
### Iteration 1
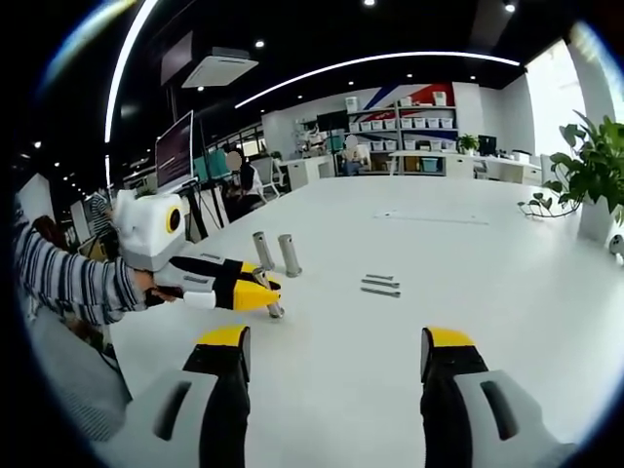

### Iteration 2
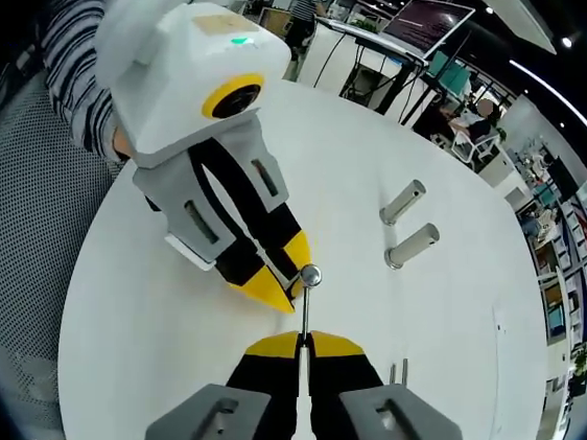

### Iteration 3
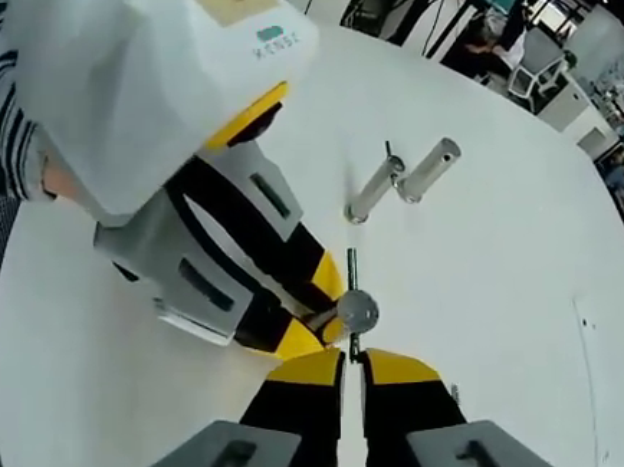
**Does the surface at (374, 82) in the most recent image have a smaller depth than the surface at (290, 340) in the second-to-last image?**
No.

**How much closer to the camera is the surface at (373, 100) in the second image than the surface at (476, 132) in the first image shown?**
5 feet.

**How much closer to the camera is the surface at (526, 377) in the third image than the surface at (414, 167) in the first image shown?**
14 feet.

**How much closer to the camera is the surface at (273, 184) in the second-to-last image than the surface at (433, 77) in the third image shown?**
1 foot.

